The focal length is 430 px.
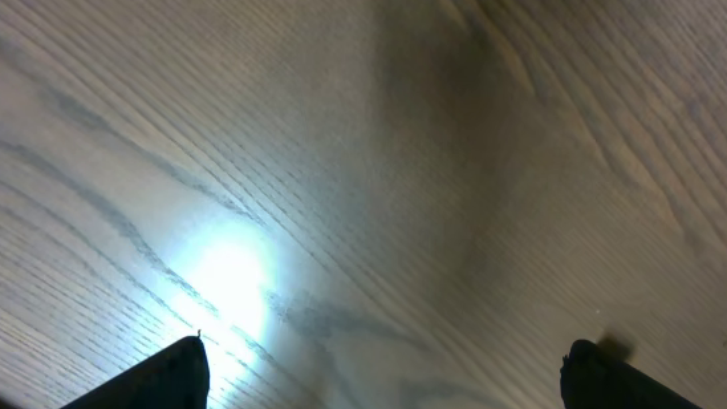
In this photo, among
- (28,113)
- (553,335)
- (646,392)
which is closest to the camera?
(646,392)

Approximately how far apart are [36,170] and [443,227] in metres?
0.262

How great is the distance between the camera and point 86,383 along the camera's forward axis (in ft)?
0.983

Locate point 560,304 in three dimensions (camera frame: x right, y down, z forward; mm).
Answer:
(147, 75, 312)

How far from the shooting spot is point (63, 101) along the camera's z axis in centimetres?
27.1

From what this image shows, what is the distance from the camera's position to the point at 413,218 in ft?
0.967

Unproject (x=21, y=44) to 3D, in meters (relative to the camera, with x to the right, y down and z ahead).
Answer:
(-0.202, -0.095, 0.265)

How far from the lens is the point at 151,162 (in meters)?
0.279

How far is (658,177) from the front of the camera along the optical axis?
0.302 metres

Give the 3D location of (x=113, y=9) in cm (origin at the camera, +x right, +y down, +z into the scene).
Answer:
(-14.9, -11.6, 26.5)

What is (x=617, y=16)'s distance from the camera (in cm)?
28.3

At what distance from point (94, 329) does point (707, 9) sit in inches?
18.61

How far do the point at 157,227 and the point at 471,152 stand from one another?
21.4 cm

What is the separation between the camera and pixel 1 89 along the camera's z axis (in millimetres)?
268

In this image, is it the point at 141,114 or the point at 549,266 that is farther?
the point at 549,266

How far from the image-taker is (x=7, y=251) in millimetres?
283

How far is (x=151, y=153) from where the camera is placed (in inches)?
10.97

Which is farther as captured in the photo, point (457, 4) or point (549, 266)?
point (549, 266)

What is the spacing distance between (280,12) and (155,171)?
0.127 metres

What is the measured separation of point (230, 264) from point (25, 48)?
0.576 feet

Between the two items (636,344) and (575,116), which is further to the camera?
(636,344)

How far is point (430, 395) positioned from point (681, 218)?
0.229 metres

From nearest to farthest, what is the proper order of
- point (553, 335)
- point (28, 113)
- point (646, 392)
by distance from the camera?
point (646, 392), point (28, 113), point (553, 335)
